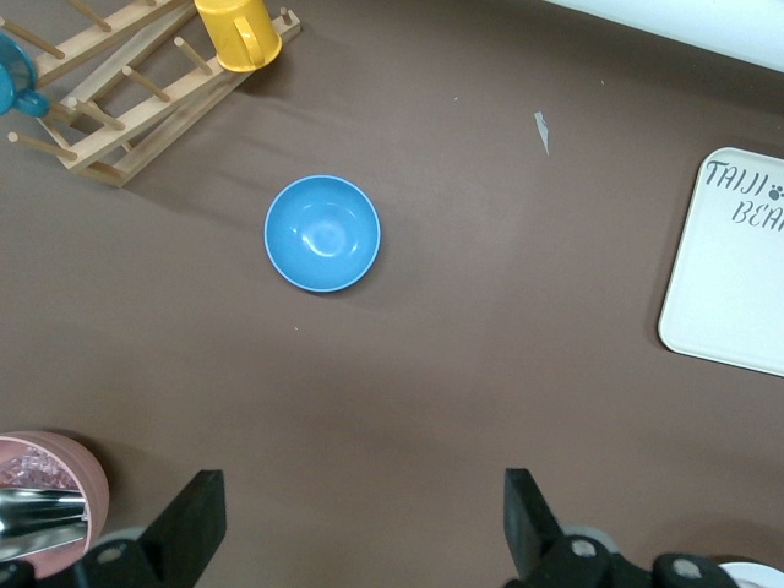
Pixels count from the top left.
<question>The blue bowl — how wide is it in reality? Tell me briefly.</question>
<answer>Side to side, the width of the blue bowl is about 5.4 inches.</answer>
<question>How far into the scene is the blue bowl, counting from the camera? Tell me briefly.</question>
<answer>The blue bowl appears at a camera distance of 23.1 inches.</answer>
